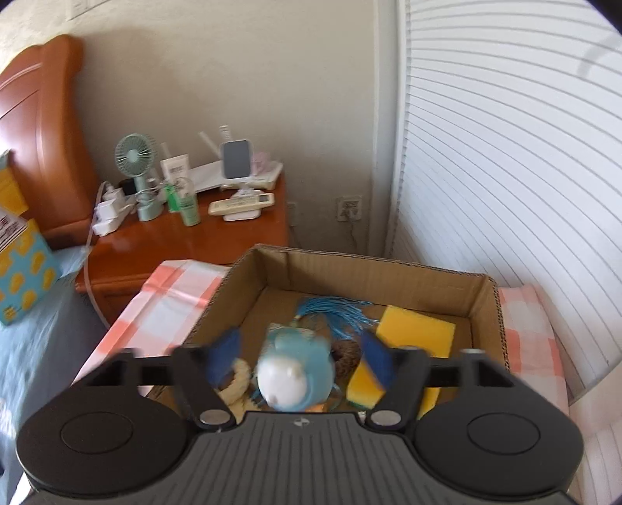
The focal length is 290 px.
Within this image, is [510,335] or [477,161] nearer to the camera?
[510,335]

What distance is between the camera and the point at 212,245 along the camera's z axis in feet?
1.706

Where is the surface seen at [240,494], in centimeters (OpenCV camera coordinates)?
(-1.0, 3.8, 3.6)

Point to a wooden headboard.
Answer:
[35, 136]

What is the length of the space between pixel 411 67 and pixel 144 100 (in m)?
0.695

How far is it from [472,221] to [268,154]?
1.687ft

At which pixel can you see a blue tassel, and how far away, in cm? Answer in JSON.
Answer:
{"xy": [334, 310], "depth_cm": 29.1}

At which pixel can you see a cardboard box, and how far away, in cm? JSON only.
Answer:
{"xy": [350, 264], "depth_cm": 27.6}

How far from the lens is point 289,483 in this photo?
0.129ft

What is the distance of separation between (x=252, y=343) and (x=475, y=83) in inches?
19.95

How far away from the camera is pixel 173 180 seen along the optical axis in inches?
20.05

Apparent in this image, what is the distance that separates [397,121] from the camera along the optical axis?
68.6 centimetres

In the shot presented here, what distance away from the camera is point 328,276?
294mm

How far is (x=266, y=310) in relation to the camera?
0.306 meters

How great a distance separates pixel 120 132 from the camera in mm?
647

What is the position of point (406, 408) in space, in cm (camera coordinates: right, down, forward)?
(2.7, 3.7, 6.5)

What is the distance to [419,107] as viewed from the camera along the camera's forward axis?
1.870 ft

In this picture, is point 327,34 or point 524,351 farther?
point 327,34

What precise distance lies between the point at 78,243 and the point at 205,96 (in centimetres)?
52.1

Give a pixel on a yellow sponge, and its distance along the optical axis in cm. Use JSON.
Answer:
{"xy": [416, 330], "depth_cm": 23.3}

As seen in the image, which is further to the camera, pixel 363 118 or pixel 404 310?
pixel 363 118
